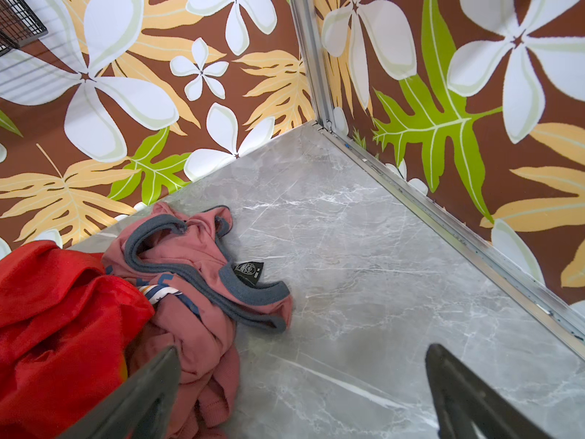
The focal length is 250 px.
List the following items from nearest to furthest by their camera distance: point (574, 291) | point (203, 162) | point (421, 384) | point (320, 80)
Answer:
point (421, 384)
point (574, 291)
point (320, 80)
point (203, 162)

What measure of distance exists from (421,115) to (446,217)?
141 mm

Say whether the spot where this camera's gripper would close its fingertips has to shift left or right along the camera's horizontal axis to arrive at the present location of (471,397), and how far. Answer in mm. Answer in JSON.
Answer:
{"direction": "right", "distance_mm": 46}

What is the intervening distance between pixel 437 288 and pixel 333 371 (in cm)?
13.1

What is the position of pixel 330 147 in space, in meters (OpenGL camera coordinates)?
(0.072, 0.126, -0.461)

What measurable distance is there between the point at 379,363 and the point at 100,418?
0.724ft

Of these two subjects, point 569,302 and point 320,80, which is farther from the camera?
point 320,80

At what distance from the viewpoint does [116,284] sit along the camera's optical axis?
25.3cm

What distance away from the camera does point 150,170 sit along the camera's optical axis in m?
0.527

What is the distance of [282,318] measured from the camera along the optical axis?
0.894ft

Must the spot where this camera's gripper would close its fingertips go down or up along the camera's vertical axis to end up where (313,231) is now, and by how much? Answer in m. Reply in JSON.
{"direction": "up", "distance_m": 0.034}

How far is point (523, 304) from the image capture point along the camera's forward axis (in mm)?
218

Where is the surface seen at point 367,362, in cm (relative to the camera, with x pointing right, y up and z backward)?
(7.1, -12.5, -22.8)

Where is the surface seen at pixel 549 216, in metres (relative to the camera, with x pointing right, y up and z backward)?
(0.235, 0.003, -0.217)

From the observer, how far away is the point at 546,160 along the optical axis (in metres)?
0.196

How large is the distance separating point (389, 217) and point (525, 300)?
0.152 metres

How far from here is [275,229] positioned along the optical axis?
1.219ft

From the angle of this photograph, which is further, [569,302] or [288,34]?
[288,34]

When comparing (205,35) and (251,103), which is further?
(251,103)

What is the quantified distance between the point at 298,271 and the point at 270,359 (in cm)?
9.8

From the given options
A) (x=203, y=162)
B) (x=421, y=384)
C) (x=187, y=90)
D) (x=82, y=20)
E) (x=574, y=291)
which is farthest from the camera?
(x=203, y=162)

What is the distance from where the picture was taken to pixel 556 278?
0.241m

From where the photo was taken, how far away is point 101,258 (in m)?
0.306

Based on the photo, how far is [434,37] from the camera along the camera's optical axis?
0.241 metres

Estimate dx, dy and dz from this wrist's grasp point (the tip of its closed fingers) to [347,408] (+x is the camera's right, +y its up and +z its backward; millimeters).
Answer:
(46, -103, -117)

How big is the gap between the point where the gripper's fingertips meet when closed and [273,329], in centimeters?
18.1

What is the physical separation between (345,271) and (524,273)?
0.668 feet
